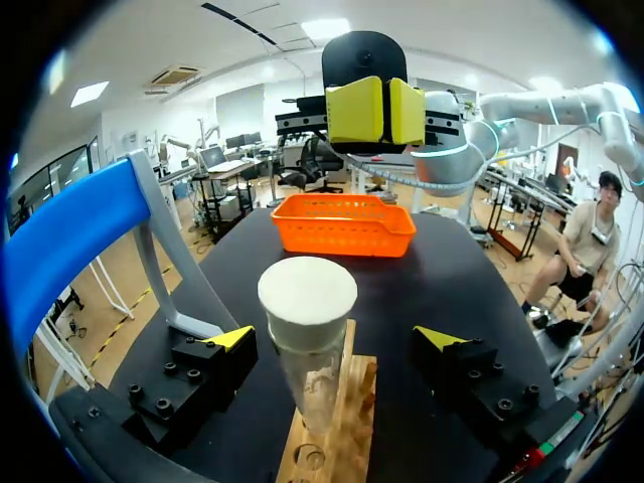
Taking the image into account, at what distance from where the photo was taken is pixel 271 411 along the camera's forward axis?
18.7 centimetres

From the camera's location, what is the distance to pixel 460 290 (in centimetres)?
34.6

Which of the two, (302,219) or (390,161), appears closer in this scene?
(302,219)

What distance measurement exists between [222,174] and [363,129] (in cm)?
193.0

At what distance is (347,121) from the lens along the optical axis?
10.1 centimetres

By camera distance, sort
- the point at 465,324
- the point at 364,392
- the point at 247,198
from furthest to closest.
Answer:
the point at 247,198 > the point at 465,324 > the point at 364,392

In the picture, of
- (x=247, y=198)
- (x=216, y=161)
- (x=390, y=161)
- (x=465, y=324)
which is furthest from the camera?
(x=247, y=198)

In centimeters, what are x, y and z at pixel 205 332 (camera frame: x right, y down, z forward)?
(-18.7, 12.0, 26.1)

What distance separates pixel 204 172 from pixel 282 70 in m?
3.49

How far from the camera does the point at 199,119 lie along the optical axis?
6.695ft

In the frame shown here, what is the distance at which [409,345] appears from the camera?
262 mm

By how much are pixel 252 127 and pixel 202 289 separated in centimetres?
593.0

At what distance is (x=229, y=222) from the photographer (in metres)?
2.31

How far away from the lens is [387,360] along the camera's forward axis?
0.804 ft

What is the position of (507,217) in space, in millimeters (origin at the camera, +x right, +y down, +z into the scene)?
(2971, -573, 2682)

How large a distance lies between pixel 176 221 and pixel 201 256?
1.08 m

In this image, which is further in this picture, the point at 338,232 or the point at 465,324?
the point at 338,232

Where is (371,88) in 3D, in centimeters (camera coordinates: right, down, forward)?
(2.1, -8.6, 8.6)

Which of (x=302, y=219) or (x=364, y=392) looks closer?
(x=364, y=392)

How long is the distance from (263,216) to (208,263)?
0.844 feet

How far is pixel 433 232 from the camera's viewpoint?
1.754 ft

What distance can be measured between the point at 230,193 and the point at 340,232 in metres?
2.69

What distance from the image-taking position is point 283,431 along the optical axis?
0.546 ft
